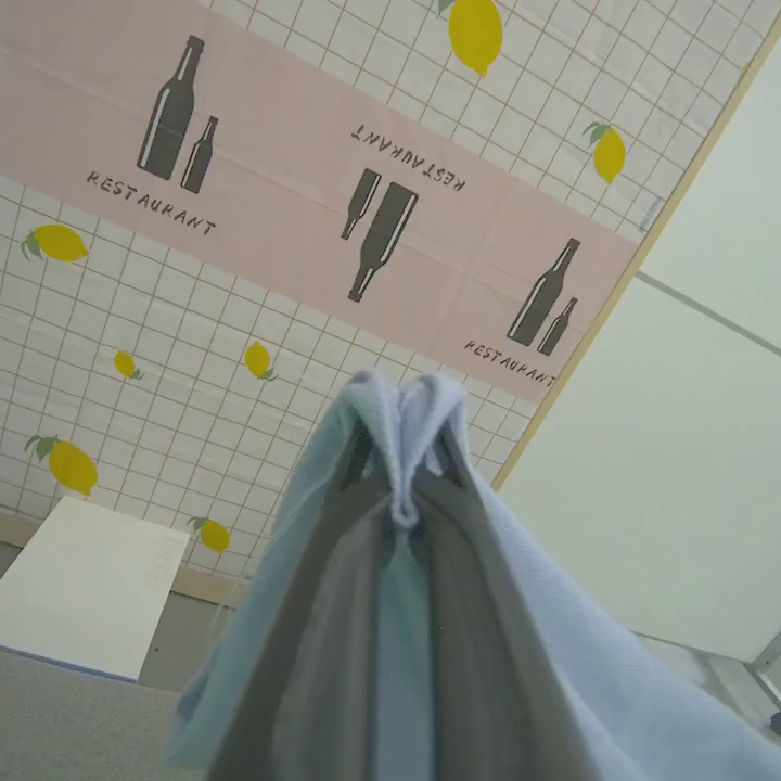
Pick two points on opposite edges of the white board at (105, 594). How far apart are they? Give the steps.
Physical size ~ 22.1 cm
Opposite edges: (11, 564), (161, 612)
Apparent size = sqrt((161 - 11)**2 + (612 - 564)**2) = 157 px
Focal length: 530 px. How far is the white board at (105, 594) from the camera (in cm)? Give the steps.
Depth = focal length * physical size / apparent size = 530 * 22.1 / 157 = 74.6 cm
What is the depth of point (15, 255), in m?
0.72
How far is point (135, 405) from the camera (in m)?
0.83
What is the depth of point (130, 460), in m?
0.86
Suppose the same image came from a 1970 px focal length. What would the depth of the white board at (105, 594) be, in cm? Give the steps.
Depth = focal length * physical size / apparent size = 1970 * 22.1 / 157 = 277.3 cm
